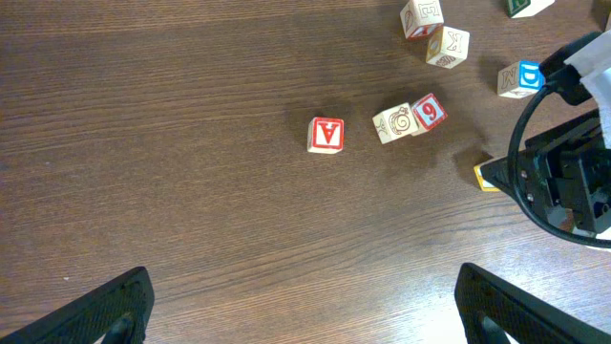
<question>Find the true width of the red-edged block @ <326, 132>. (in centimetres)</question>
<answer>3.3</answer>
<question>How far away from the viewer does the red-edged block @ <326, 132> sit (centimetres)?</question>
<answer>29.4</answer>
